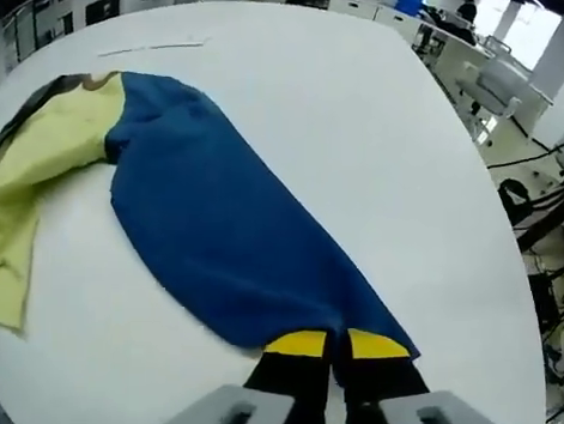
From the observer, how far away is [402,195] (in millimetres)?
189

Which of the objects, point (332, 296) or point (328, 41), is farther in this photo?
point (328, 41)

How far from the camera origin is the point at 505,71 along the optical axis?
1.382 metres

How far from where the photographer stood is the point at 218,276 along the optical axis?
13.6 centimetres

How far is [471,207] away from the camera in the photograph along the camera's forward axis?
18.8 cm

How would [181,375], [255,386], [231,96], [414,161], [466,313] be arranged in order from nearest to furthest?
[255,386] < [181,375] < [466,313] < [414,161] < [231,96]

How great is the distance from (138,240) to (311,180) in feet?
0.438

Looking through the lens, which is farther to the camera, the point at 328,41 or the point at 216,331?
the point at 328,41

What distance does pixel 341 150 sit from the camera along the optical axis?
0.215 metres

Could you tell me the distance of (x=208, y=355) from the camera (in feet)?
0.377

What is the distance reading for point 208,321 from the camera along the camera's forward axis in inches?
4.91

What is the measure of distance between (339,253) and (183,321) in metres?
0.099

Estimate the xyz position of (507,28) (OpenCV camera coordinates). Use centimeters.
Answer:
(422.0, -384.3, 246.2)

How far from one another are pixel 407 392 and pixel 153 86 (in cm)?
33.2

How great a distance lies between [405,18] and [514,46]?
12.252 feet

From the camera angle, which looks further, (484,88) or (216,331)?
(484,88)

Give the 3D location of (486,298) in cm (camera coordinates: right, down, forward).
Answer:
(14.9, 6.7, 13.5)

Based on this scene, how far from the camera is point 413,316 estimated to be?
13.0 cm

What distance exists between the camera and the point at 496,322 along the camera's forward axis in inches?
4.80

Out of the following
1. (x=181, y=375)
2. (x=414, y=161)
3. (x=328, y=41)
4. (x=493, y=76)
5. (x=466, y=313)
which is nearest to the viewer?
(x=181, y=375)

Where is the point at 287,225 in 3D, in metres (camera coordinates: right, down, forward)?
(0.004, 0.009, 0.159)

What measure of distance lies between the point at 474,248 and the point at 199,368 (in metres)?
0.215

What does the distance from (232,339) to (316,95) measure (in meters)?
0.263
